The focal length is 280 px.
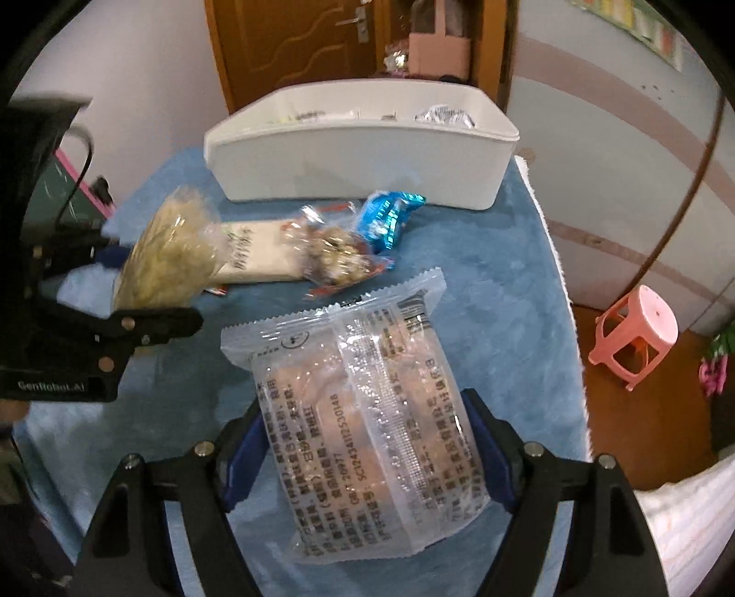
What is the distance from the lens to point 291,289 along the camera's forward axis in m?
0.198

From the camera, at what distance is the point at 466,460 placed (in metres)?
0.084

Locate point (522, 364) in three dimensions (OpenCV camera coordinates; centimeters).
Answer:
(9.7, 3.1, 15.7)

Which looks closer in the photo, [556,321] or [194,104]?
[556,321]

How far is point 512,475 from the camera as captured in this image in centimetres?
6.3

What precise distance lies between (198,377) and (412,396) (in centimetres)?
14.8

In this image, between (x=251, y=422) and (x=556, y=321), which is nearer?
(x=251, y=422)

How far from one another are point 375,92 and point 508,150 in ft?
0.901

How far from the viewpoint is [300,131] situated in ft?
0.634

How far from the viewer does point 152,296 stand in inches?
4.23

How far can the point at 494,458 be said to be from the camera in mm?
73

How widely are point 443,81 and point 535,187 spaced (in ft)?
1.297

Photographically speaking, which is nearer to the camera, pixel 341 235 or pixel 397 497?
pixel 397 497

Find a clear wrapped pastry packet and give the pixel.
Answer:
[363, 413]

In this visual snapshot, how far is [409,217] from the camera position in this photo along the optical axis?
0.237 m

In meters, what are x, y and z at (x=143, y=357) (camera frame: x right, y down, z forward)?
(-0.183, 0.034, 0.171)

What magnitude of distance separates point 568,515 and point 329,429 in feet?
0.508

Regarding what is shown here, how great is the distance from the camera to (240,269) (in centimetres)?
19.3
